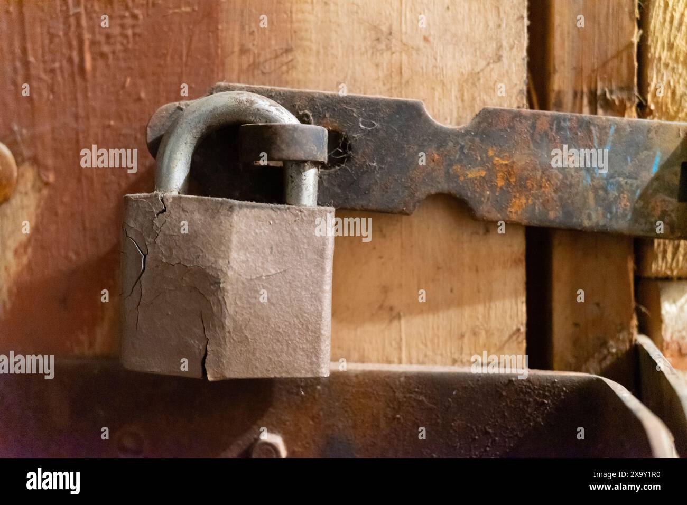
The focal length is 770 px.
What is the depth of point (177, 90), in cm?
25.1
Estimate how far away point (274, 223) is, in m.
0.219
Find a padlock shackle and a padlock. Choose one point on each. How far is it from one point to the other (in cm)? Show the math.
Padlock shackle: at (214, 120), depth: about 22.6 cm
Padlock: at (229, 258), depth: about 21.6 cm
Offset in the image plane: about 4.1 cm
Depth offset = 22.6 - 21.6 = 1.0 cm
Total distance = sqrt(offset in the image plane^2 + depth offset^2) = sqrt(4.1^2 + 1.0^2) = 4.2 cm
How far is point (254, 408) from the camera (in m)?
0.249
